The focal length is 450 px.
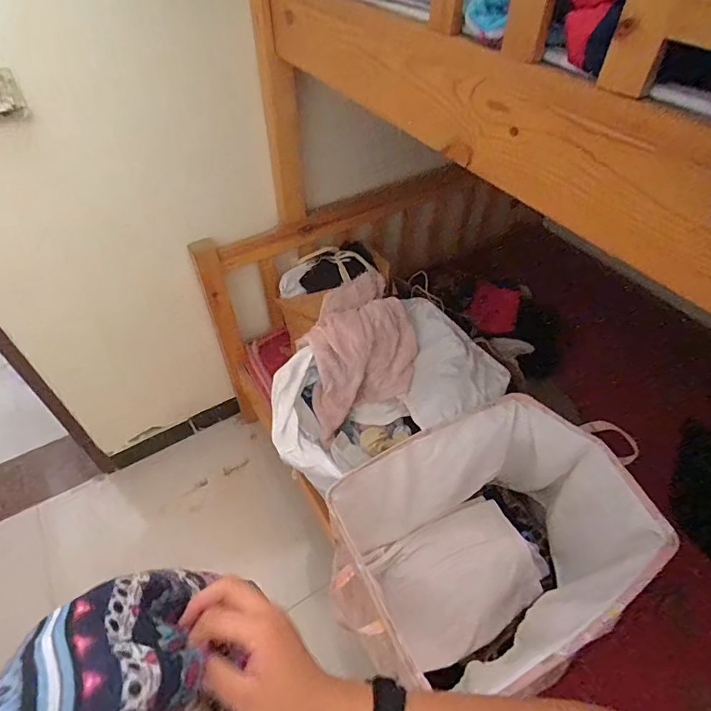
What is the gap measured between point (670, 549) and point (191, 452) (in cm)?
164.5

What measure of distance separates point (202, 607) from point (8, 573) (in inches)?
63.75

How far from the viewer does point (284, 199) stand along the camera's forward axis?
142.3 centimetres

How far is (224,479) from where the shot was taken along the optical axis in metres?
1.857

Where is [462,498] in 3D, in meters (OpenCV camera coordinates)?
(0.238, 0.318, 0.998)

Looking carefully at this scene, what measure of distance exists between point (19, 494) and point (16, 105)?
143.0 cm

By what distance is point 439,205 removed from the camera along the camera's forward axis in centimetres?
137.2

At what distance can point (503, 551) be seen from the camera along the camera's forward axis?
0.986 m

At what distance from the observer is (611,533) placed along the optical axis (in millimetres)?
865

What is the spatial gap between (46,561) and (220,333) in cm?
100.8

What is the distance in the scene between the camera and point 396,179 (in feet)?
4.398

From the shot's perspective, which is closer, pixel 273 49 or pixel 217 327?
pixel 273 49

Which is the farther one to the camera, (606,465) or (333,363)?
(333,363)

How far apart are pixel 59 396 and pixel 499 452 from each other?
135.4 centimetres

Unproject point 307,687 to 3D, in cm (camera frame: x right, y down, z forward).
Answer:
(-3.9, 26.9, 36.3)

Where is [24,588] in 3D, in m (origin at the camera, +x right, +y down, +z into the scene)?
(-1.131, 0.795, 1.529)

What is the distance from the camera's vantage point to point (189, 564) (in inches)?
69.18

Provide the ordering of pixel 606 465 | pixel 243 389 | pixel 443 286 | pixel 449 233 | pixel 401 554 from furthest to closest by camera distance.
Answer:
pixel 243 389 > pixel 443 286 > pixel 449 233 > pixel 401 554 > pixel 606 465

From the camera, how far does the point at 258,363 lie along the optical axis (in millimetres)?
1651

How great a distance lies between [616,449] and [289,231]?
1.141 meters

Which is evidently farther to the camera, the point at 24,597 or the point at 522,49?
the point at 24,597

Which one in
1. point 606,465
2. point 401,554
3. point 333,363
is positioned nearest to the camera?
point 606,465

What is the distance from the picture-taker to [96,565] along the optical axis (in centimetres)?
165.0
